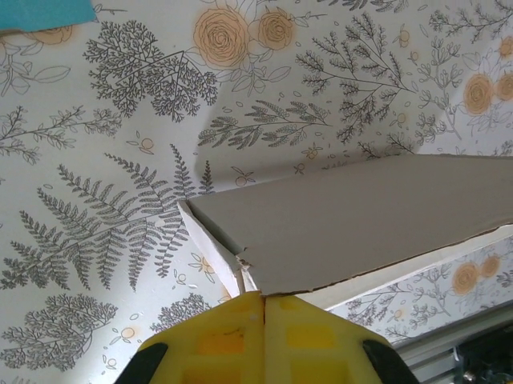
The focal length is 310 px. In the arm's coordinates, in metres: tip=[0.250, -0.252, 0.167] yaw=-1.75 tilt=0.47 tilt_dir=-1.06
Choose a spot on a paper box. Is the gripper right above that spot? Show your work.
Paper box: pixel (346, 231)
Spot straight below the gripper: (242, 277)
Offset right in the image: about 0.046 m
Offset up in the image: about 0.011 m
Image right, in the arm's axes = (cos(yaw), sin(yaw)) = (cos(-1.75), sin(-1.75)) = (-0.178, -0.984)
Image up, in the arm's axes = (-sin(yaw), cos(yaw)) = (0.984, -0.178)
Move = offset right * image right + offset up * image up = 0.046 * (-0.178, -0.984) + 0.011 * (0.984, -0.178) = (0.003, -0.047) m
Target = tip + move = (0.250, -0.252) + (0.003, -0.047) = (0.253, -0.299) m
Length of the move = sqrt(0.003^2 + (-0.047)^2) = 0.047 m
Lined up (within 0.02 m)? 0.047 >= 0.02, so no
